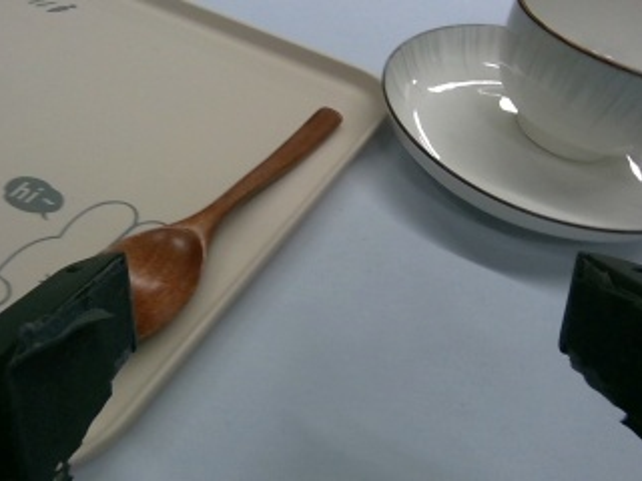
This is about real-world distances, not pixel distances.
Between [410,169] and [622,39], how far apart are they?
141mm

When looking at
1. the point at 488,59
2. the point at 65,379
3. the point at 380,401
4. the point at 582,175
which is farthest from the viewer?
the point at 488,59

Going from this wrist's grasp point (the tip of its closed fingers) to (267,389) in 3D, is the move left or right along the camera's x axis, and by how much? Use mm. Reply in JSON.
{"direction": "left", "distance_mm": 25}

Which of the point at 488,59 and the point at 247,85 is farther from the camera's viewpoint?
the point at 488,59

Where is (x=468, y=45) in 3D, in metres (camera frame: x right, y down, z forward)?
(0.098, -0.130, 0.291)

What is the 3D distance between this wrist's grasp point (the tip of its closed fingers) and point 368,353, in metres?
0.07

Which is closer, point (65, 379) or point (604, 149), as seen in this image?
point (65, 379)

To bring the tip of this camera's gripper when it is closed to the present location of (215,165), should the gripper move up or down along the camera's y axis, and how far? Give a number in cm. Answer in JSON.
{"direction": "up", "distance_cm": 4.6}

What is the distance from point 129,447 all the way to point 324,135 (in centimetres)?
17.6

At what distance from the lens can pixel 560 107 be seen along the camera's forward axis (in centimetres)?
21.1

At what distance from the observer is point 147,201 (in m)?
0.21

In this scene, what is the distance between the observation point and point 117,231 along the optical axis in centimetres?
19.4

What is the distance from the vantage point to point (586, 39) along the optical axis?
0.26 metres

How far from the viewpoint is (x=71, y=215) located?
198 mm

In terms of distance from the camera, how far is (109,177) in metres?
0.21

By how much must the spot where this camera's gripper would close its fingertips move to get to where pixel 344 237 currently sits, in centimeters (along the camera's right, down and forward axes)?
(0.5, -0.8, 9.6)

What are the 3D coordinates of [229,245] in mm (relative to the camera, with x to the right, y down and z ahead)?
(-41, 2, 197)

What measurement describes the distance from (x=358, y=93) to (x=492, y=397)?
193 millimetres

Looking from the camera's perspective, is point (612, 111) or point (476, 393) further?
point (612, 111)

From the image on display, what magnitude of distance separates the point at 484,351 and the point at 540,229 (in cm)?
6.4

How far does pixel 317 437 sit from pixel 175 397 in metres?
0.05

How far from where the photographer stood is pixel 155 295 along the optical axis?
16.3 centimetres

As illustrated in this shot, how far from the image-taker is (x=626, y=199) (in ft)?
0.75

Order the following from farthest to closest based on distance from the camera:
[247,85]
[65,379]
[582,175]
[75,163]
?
[247,85] > [582,175] > [75,163] > [65,379]

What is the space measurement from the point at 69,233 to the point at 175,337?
0.241ft

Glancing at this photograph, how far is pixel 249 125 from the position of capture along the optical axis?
0.822 ft

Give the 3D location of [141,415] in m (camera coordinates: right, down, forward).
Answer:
(-0.063, 0.061, 0.150)
